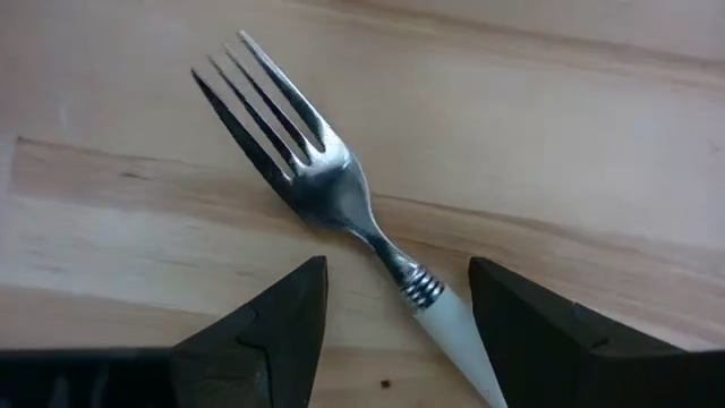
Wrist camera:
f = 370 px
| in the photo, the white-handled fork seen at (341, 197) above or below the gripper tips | above |
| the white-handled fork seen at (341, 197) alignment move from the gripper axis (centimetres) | left 1.7 and up 2.1 |
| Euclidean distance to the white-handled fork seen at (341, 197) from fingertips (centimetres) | 2.8 |
